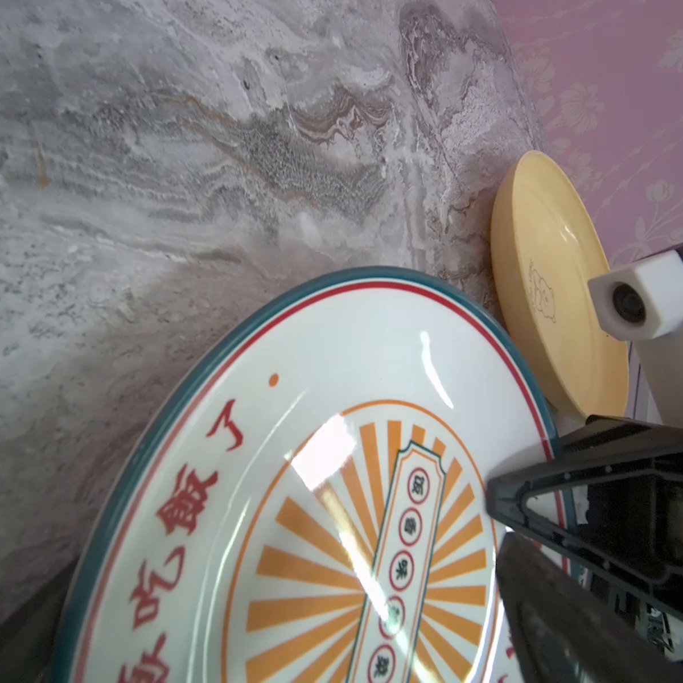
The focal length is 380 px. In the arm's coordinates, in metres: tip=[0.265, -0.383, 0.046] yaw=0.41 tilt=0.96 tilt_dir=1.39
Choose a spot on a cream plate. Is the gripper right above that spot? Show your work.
Cream plate: pixel (290, 551)
Where the gripper would land: (261, 541)
Gap right in the picture ≈ 0.011 m
Gap up in the picture ≈ -0.005 m
Picture right, in the arm's axes = (cos(yaw), sin(yaw)) = (cos(0.41), sin(0.41)) = (0.917, 0.399)
Picture up, in the arm's axes = (-sin(yaw), cos(yaw)) = (-0.399, 0.917)
Move = gap right × picture right + gap up × picture up = 0.011 × (0.917, 0.399) + (-0.005) × (-0.399, 0.917) = (0.012, 0.000) m
Goal = tip + move = (0.265, -0.383) + (0.012, 0.000) = (0.277, -0.383) m
Distance to move = √(0.012² + 0.000²) = 0.012 m
Lined up (within 0.02 m)? 0.012 < 0.02, so yes
